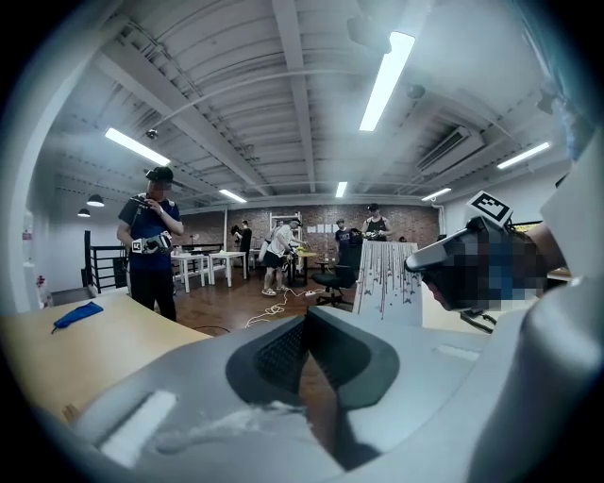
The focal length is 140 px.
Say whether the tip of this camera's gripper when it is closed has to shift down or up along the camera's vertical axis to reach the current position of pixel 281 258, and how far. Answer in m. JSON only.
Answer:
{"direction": "down", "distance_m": 0.377}

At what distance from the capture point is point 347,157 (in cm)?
288.4

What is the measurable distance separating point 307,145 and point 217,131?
1.556 meters

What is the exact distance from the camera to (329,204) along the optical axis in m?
4.851

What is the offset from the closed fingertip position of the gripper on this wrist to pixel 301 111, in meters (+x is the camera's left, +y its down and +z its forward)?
(0.030, -1.609, 1.331)

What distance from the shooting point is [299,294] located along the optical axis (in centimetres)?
256.5

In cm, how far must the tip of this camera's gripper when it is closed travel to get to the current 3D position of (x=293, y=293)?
270.7

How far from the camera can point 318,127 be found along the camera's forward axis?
6.647 ft

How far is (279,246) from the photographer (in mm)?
2669

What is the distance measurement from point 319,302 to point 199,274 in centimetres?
367.4

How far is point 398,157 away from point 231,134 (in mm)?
3133

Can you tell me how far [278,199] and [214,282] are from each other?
333.8cm

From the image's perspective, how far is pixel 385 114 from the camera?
1.554 metres

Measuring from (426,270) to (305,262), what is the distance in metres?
3.111

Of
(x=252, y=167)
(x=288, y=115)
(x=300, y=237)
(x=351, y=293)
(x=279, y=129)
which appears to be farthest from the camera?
(x=300, y=237)

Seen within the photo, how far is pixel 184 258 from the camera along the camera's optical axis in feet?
7.574

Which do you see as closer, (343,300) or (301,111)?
(301,111)

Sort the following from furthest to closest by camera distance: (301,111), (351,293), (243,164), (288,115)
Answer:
1. (243,164)
2. (351,293)
3. (288,115)
4. (301,111)

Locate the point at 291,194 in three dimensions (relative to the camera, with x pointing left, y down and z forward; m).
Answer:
(0.409, -1.408, 4.691)

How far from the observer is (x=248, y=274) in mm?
3959

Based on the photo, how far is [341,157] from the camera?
9.522 feet

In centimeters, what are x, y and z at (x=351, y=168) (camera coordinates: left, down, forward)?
(-125.5, -177.4, 340.2)

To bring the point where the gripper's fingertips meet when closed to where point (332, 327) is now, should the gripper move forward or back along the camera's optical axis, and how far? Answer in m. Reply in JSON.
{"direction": "back", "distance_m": 0.029}

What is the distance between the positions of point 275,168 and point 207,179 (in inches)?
84.86

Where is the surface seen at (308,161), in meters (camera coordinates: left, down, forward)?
(-0.098, -1.505, 2.676)

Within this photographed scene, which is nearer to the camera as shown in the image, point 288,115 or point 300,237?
point 288,115

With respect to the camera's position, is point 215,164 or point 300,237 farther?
point 300,237
